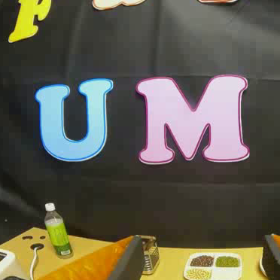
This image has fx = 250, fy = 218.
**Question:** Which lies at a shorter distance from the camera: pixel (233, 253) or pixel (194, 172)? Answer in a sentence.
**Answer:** Pixel (233, 253) is the nearer one.

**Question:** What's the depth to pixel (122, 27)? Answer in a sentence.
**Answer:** Pixel (122, 27) sits about 86.5 cm away.

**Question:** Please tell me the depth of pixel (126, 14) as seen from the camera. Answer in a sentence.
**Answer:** It's 86.0 cm away.

